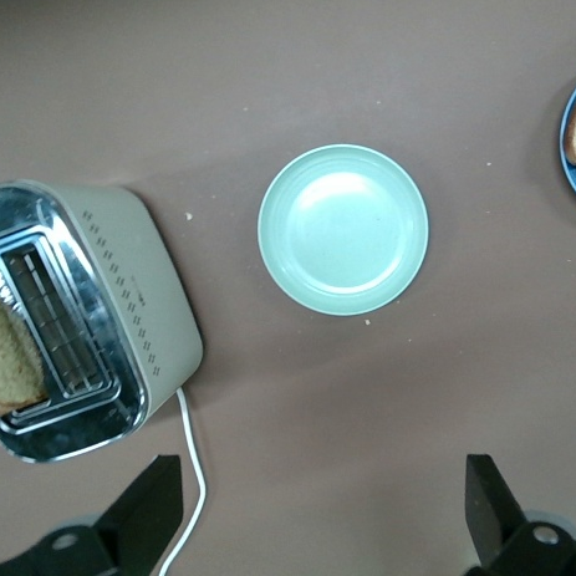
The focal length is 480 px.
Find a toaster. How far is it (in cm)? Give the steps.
Pixel: (71, 255)
Edge pixels: (41, 184), (110, 442)
Apparent size = sqrt((110 - 41)^2 + (442 - 184)^2) = 267 px
Real size: about 23.8 cm
Distance from the camera = focal length * real size / apparent size = 480 * 23.8 / 267 = 42.8 cm
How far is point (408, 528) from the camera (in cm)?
65.1
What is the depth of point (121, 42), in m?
0.552
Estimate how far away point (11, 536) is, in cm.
65.8
